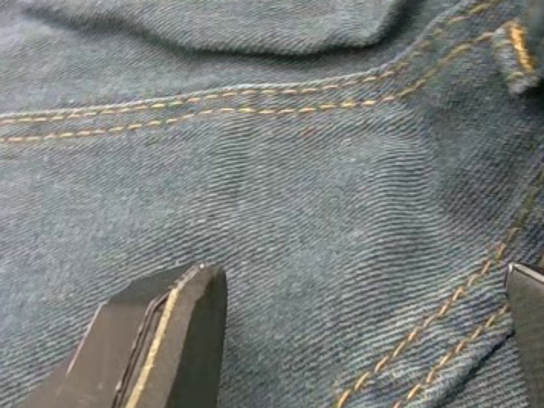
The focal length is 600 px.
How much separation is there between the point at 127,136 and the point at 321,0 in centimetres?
5.1

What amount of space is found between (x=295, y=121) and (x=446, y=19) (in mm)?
36

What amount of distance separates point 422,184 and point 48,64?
0.316 feet

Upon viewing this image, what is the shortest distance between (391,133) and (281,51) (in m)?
0.032

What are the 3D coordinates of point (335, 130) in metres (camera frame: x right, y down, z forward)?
(0.012, -0.014, 0.119)

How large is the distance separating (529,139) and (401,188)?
0.024 meters

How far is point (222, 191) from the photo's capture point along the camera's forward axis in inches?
4.61

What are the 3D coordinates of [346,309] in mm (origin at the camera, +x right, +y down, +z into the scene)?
(12, 17, 98)

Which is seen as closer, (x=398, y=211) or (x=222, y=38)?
(x=398, y=211)

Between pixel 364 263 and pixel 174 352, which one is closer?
pixel 174 352

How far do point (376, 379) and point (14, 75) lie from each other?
0.114m

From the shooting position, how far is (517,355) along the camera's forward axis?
0.290ft

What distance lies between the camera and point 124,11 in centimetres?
15.0

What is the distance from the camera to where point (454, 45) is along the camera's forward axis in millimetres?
114

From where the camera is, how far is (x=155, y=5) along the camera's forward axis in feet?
0.484

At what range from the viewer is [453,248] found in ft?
0.330

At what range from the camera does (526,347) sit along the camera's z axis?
79 millimetres

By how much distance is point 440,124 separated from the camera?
111 mm

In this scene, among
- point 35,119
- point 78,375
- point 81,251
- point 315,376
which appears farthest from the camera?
point 35,119

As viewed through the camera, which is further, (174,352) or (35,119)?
(35,119)

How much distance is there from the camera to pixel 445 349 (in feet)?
0.300

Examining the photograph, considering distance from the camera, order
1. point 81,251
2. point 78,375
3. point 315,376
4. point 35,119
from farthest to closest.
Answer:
point 35,119, point 81,251, point 315,376, point 78,375

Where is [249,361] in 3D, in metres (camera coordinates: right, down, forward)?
(-0.004, 0.026, 0.098)
